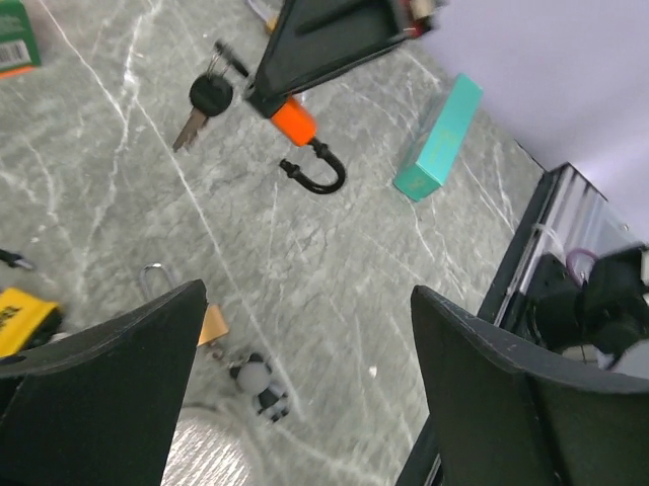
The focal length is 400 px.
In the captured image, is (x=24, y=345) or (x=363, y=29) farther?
(x=24, y=345)

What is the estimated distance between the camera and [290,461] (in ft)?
1.060

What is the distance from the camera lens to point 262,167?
40.3 centimetres

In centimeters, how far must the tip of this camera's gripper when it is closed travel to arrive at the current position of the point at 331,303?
23.8

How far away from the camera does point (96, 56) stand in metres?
0.371

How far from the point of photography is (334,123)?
46.1 centimetres

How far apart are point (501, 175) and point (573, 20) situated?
20.6 cm

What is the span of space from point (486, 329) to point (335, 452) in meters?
0.289

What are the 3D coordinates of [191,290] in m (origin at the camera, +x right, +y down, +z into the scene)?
(-0.045, 0.015, 0.136)

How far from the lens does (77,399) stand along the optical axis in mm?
74

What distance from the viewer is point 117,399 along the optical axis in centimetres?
8.8

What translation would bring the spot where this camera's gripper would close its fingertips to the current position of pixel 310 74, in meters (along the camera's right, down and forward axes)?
(0.000, -0.105, 0.051)

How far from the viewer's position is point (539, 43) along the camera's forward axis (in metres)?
0.532

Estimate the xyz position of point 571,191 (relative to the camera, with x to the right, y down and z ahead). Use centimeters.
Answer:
(38.2, -8.3, 60.6)

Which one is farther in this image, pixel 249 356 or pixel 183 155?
pixel 183 155

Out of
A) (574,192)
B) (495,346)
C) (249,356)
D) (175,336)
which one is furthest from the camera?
(574,192)

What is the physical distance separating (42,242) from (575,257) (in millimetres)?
627

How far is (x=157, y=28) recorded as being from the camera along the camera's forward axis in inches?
16.03

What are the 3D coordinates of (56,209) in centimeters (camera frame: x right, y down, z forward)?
(-21.4, -2.9, 31.4)

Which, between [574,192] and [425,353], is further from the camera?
[574,192]

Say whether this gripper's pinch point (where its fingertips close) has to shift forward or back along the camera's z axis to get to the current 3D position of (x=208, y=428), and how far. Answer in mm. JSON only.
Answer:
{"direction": "forward", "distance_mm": 144}

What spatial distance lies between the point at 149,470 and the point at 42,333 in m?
0.214

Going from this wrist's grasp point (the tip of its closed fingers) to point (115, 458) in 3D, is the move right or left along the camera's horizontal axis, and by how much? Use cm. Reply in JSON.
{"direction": "left", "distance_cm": 4.1}

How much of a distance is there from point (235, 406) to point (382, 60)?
46.2cm

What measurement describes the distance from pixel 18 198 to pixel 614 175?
2.449 ft

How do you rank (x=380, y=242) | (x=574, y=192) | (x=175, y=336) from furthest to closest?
(x=574, y=192), (x=380, y=242), (x=175, y=336)

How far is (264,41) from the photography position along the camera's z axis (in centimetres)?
46.0
